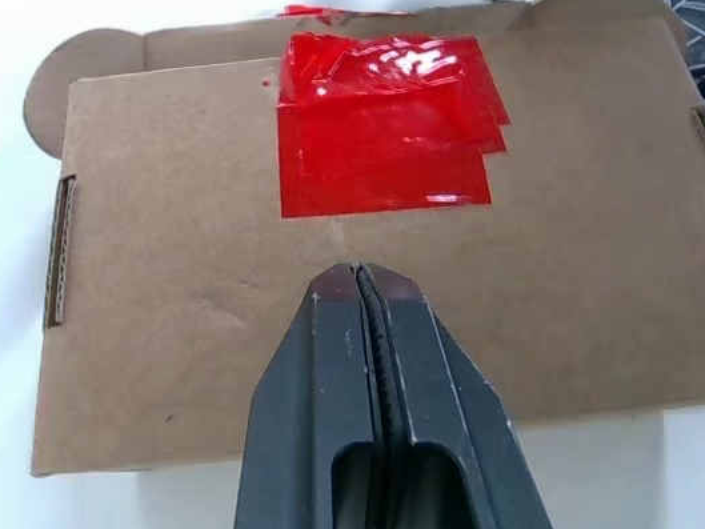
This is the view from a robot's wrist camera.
Would you say the red tape at (381, 124) lies more than 10 inches from where the camera is? Answer yes or no.

No.

I'm trying to tell which is farther from the camera, the spot at (448, 385) or the spot at (663, 363).

That's the spot at (663, 363).

What's the range from the camera to the spot at (505, 96)?

Its depth is about 4.9 inches.

What's the distance to the spot at (575, 248) from the camera position?

About 4.4 inches.

